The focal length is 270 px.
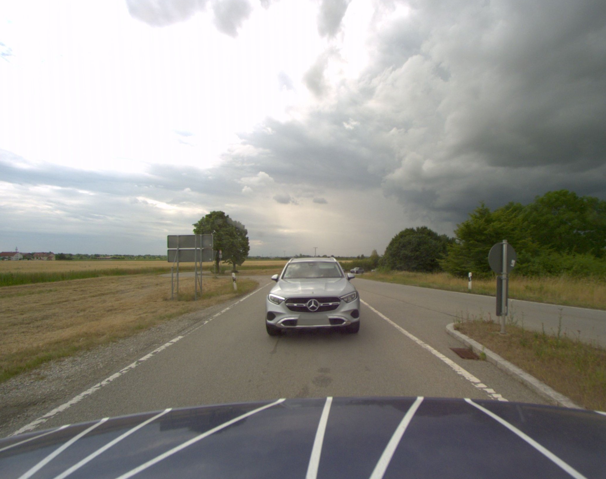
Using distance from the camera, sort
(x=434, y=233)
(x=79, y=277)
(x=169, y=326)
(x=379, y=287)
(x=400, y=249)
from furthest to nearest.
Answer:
1. (x=434, y=233)
2. (x=400, y=249)
3. (x=79, y=277)
4. (x=379, y=287)
5. (x=169, y=326)

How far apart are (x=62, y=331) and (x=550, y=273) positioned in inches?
1001

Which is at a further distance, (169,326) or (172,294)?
(172,294)

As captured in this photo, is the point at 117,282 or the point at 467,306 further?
the point at 117,282

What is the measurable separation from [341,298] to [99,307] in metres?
11.1

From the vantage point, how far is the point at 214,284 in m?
20.8

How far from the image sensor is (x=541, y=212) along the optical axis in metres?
22.9

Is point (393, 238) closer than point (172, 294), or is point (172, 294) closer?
point (172, 294)

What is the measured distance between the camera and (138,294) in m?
15.8

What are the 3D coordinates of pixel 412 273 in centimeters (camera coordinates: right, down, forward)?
(1410, 432, 3256)

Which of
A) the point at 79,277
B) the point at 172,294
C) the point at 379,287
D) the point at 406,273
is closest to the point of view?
the point at 172,294

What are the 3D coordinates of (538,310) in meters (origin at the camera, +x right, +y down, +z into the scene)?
(8.01, 2.40, 8.15)

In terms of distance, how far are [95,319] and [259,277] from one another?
19.9 metres

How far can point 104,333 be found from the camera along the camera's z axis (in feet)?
23.7

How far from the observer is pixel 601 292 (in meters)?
10.0

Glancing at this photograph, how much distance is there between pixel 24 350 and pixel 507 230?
1054 inches

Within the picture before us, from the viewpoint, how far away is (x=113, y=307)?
11566 millimetres

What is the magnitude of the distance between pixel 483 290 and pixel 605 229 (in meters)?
15.6

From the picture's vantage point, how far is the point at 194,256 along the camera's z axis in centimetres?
1277

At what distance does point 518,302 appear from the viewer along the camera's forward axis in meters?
10.1

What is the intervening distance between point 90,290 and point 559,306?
76.0 feet

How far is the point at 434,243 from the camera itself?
3801 centimetres

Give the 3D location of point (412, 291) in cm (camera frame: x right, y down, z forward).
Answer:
(625, 294, 1442)
